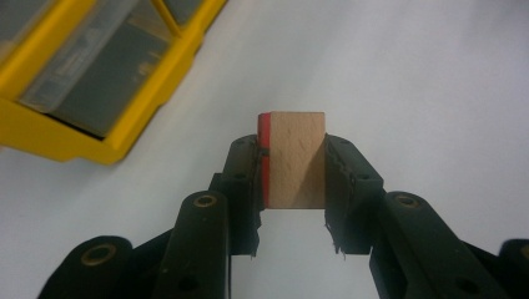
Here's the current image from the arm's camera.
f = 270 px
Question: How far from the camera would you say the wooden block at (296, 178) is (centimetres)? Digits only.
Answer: 8.7

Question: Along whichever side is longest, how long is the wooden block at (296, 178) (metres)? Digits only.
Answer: 0.031

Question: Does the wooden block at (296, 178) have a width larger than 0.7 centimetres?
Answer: yes

